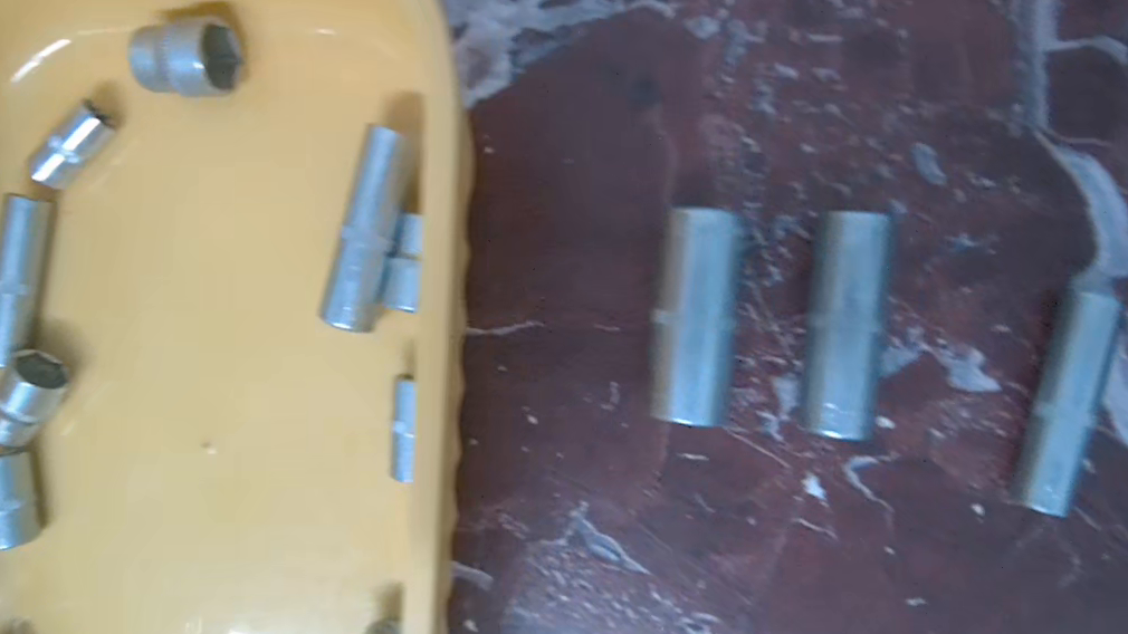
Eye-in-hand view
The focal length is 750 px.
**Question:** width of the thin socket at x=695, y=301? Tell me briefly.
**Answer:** Looks like 18 mm.

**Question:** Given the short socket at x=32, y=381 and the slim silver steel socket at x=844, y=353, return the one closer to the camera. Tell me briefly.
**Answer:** The slim silver steel socket sits closer.

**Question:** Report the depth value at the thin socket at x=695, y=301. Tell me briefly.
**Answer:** Estimated at 172 mm.

